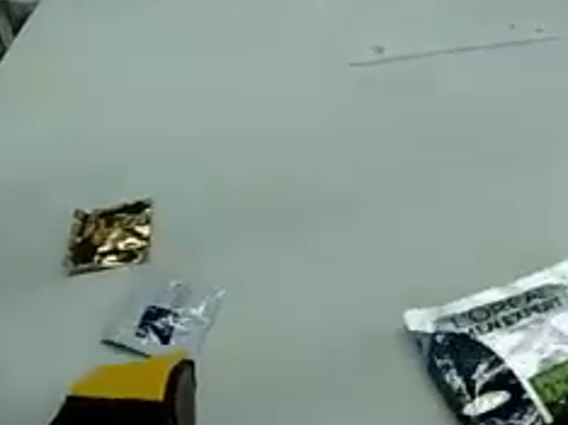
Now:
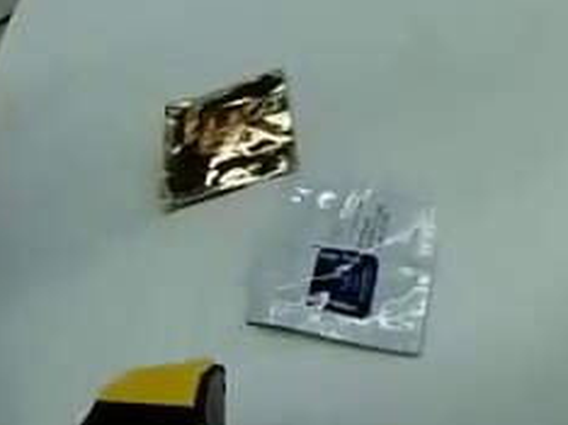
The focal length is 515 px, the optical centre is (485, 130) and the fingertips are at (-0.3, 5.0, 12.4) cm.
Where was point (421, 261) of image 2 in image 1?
[204, 318]
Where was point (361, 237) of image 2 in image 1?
[173, 302]
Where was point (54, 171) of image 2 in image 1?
out of view
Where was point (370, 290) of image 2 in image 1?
[170, 331]
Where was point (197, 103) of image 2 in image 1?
[95, 212]
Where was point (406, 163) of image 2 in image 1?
[220, 264]
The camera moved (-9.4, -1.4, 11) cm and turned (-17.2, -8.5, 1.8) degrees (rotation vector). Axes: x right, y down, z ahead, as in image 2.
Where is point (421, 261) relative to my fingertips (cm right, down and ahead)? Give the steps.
Match in image 1: (204, 318)
Lens distortion: too large to triangulate
Estimated depth: about 17.2 cm
Right of the camera = (x - centre x) * depth / focal length = (421 - 485) * 17.2 / 515 = -2.1 cm
Down from the camera = (y - centre y) * depth / focal length = (261 - 130) * 17.2 / 515 = 4.4 cm
From the fingertips = (right, down, depth) - fingertips = (-2.1, 4.4, 17.2) - (-0.3, 5.0, 12.4) = (-1.8, -0.6, 4.8) cm
Would the fingertips close on that exact spot? no
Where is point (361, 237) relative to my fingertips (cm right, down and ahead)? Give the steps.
Match in image 1: (173, 302)
Lens distortion: too large to triangulate
Estimated depth: about 17.8 cm
Right of the camera: about -4.5 cm
Down from the camera: about 3.9 cm
From the fingertips = (right, down, depth) - fingertips = (-4.5, 3.9, 17.8) - (-0.3, 5.0, 12.4) = (-4.2, -1.1, 5.4) cm
Would the fingertips close on that exact spot? no
